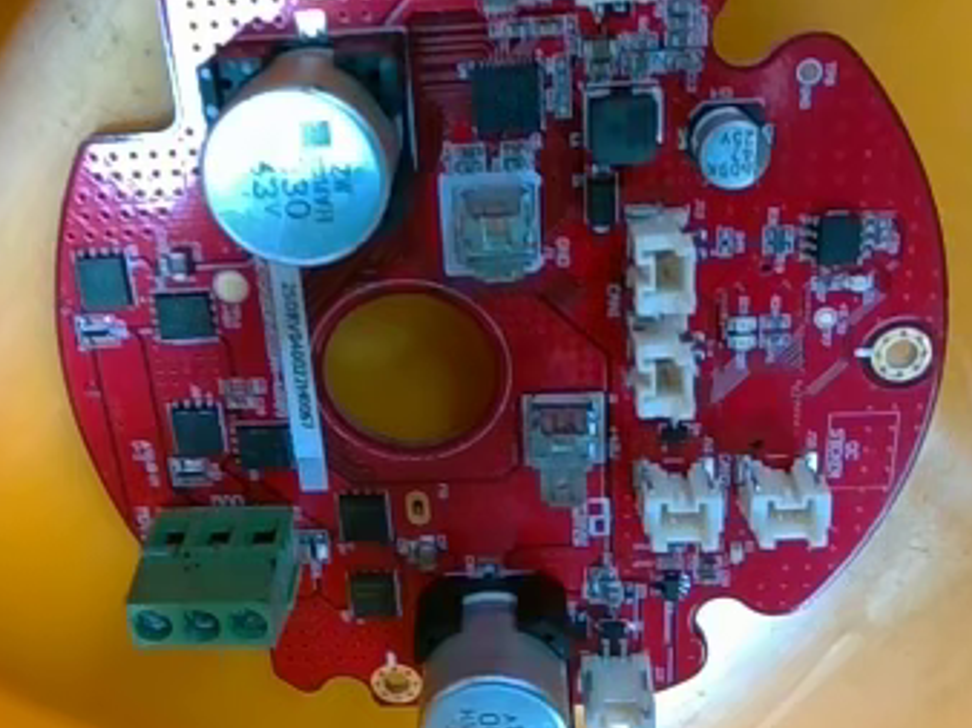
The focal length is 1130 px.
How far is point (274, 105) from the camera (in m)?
0.09
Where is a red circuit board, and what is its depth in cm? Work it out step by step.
Position in the image: (800, 349)
Edges: (58, 298), (944, 290)
Apparent size = √((944 - 58)² + (298 - 290)²) = 886 px
Physical size ≈ 9.0 cm
Distance = focal length × physical size / apparent size = 1130 × 9.0 / 886 = 11.5 cm
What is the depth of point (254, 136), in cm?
9.2
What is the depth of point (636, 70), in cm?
10.4
